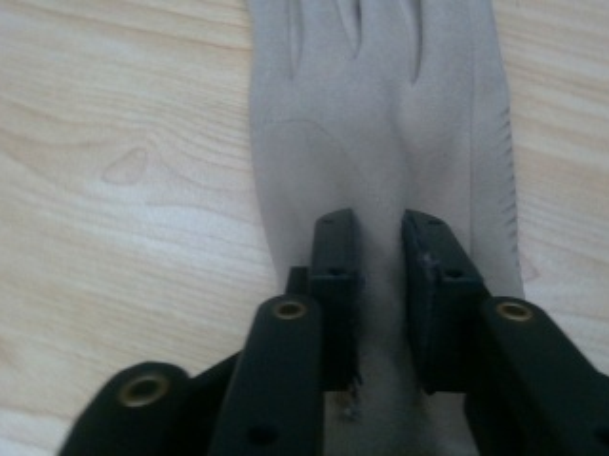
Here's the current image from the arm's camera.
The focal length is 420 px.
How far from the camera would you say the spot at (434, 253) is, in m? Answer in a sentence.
I'd say 0.078 metres.

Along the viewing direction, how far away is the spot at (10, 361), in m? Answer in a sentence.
It's about 0.109 metres away.

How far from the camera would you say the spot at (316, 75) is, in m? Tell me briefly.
Estimated at 0.122 metres.

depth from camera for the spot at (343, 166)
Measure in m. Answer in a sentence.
I'd say 0.099 metres.

